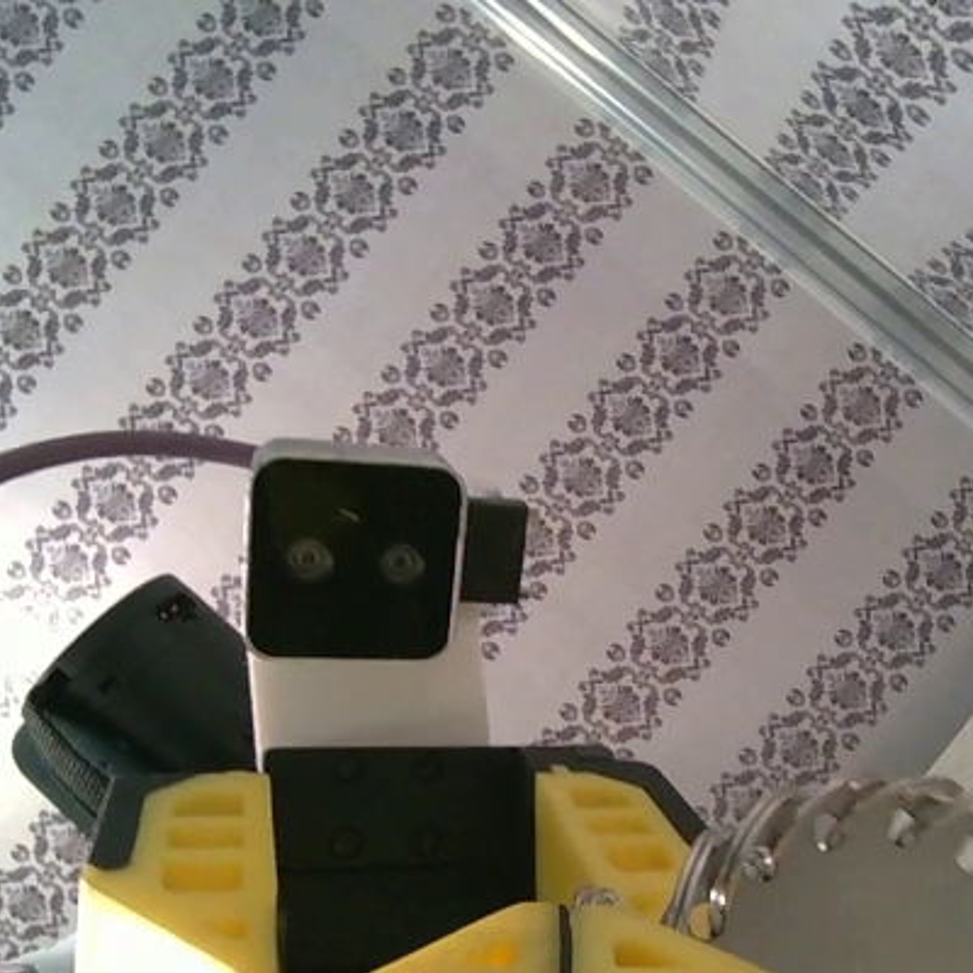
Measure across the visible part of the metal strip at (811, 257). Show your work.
Actual span ≈ 4.6 cm
Endpoints: (796, 277), (837, 226)
Span in the image = sqrt((837 - 796)^2 + (277 - 226)^2) = 65 px
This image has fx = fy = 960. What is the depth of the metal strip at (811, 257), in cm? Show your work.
Depth = focal length * actual span / span in the image = 960 * 4.6 / 65 = 67.9 cm
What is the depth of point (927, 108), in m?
0.525
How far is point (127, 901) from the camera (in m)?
0.125
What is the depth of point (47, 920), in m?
0.758
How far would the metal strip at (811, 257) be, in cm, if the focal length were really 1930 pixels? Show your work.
Depth = focal length * actual span / span in the image = 1930 * 4.6 / 65 = 136.6 cm
